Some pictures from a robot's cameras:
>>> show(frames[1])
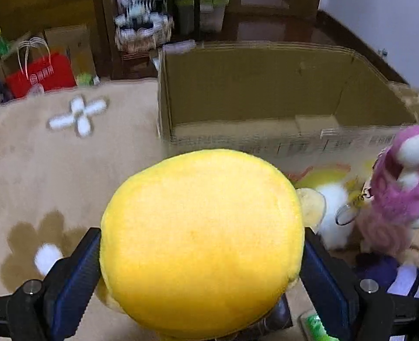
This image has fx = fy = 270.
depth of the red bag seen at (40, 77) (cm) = 73.6
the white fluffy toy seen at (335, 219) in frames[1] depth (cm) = 21.8
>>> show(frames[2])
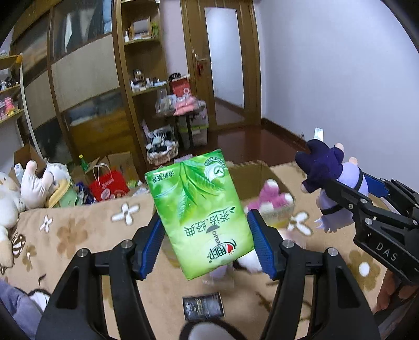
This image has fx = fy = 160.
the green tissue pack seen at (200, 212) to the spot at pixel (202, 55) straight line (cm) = 193.9
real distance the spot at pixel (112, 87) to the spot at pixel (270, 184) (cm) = 127.5
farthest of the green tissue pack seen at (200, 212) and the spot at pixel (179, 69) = spot at pixel (179, 69)
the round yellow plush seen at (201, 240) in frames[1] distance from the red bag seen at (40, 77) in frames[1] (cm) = 91.7
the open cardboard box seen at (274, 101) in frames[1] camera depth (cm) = 32.7
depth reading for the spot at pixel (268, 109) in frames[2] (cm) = 195.8
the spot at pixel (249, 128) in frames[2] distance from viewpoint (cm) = 210.0
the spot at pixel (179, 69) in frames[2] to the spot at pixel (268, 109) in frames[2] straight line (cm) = 125.0
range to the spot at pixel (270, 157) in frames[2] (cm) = 146.4
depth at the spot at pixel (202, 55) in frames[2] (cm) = 150.0
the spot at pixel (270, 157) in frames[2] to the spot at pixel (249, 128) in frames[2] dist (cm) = 77.9
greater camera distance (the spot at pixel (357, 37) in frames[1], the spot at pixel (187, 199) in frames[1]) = spot at pixel (357, 37) in frames[1]
